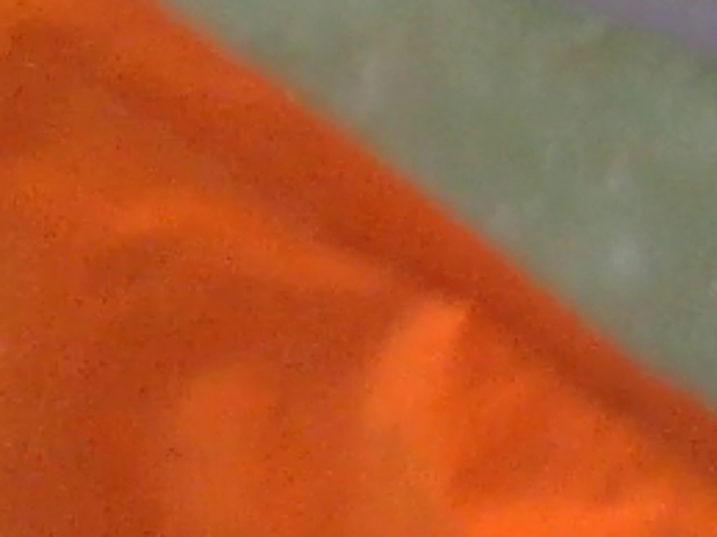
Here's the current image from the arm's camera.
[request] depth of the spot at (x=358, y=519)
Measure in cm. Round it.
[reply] It's roughly 31 cm from the lens.
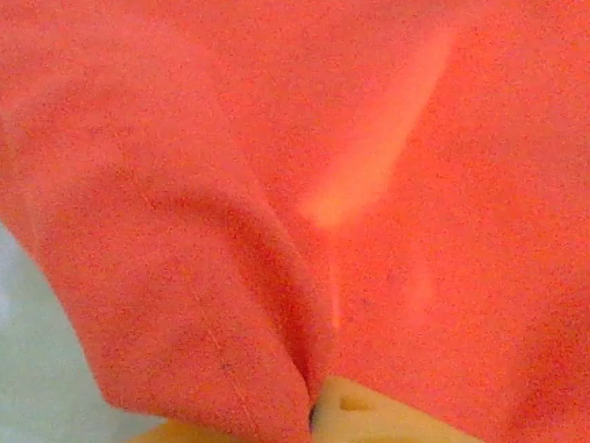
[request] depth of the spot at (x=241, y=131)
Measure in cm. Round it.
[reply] It's roughly 16 cm from the lens.
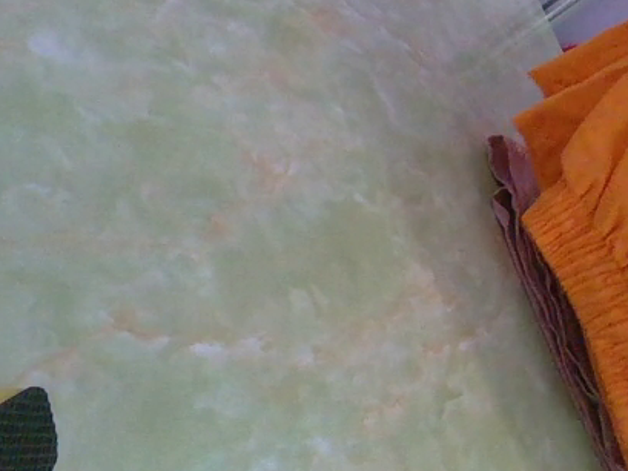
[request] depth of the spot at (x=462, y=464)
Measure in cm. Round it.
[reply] It's roughly 32 cm from the lens.
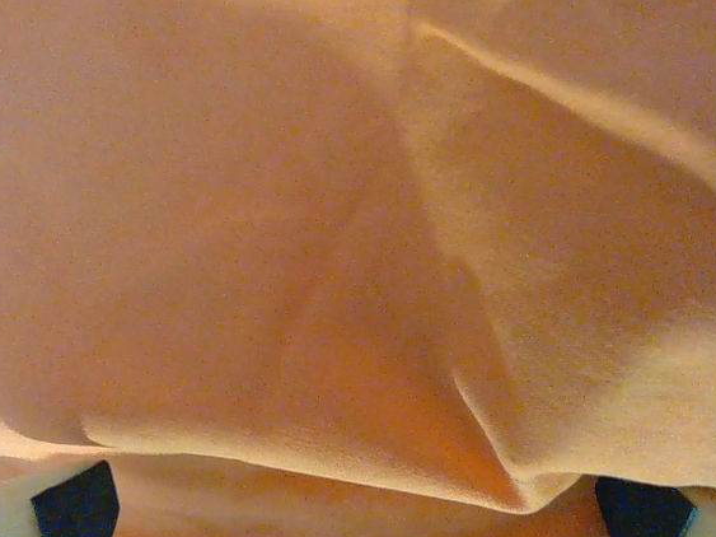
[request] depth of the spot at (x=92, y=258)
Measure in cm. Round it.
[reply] It's roughly 11 cm from the lens.
